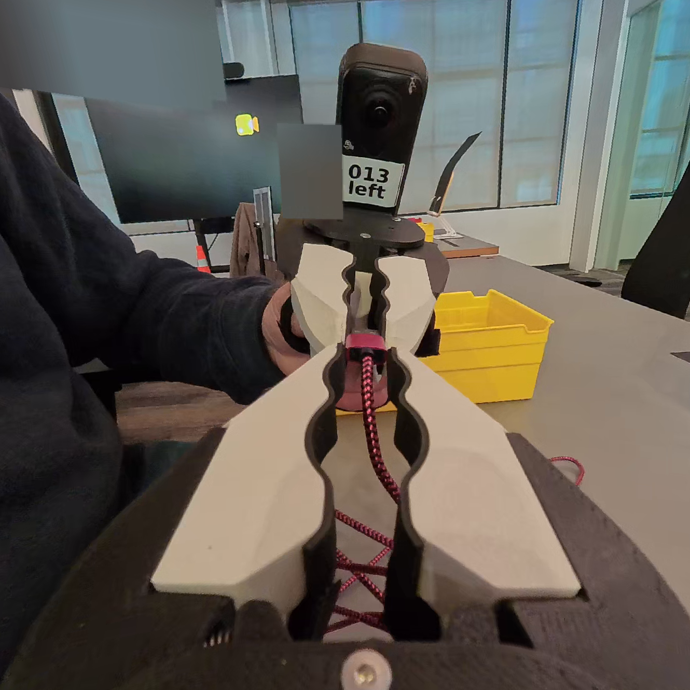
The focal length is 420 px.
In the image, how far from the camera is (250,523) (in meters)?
0.070

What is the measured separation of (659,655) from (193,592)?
6.5 cm

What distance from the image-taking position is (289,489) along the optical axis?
0.077 metres

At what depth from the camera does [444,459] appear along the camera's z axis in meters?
0.083

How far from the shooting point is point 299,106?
356.9 centimetres

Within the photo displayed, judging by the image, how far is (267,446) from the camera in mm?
88

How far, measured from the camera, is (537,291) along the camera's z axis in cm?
114.1

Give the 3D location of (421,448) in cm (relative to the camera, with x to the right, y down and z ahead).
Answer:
(1.7, 2.4, 8.9)

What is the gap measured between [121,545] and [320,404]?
5.0cm

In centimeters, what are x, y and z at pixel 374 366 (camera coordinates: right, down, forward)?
(1.1, 1.0, 15.2)

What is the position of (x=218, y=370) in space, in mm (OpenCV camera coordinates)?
(-109, 27, 368)

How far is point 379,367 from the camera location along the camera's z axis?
159mm

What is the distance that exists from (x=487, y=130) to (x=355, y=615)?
567.1 cm

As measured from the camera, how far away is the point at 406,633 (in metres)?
0.226

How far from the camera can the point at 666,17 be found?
400.2cm

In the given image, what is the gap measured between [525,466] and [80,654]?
79mm
